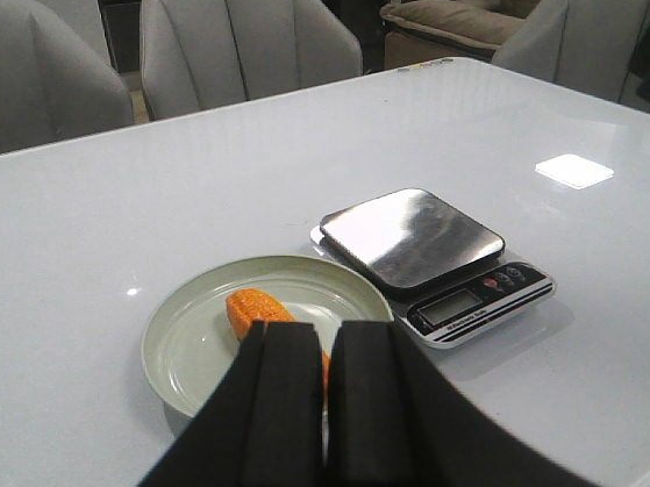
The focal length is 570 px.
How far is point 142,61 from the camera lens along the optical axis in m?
1.09

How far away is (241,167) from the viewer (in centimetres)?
76.0

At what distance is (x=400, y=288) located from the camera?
1.563ft

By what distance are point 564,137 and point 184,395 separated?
653mm

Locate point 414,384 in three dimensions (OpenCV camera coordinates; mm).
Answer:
(14, 22, 89)

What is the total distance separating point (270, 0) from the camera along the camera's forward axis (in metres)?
1.22

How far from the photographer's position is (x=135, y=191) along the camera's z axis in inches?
27.97

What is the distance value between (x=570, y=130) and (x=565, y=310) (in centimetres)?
42.4

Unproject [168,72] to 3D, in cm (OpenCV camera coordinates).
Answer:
(-30.5, -33.2, 110.4)

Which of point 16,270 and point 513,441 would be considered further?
point 16,270

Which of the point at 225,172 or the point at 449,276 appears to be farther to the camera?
the point at 225,172

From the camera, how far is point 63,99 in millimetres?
1029

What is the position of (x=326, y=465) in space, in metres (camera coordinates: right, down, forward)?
(0.000, 0.033, 0.087)

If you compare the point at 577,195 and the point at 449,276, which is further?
the point at 577,195

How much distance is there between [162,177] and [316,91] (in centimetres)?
38.4

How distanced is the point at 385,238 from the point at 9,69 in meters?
0.83

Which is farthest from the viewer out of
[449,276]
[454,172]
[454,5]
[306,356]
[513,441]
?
[454,5]

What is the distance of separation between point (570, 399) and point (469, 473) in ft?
1.33

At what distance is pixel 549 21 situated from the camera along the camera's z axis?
109.5 cm

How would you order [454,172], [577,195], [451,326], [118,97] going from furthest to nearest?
[118,97] → [454,172] → [577,195] → [451,326]

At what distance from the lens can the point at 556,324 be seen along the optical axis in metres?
0.49

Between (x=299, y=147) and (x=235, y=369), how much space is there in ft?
2.41

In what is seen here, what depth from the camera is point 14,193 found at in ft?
2.34
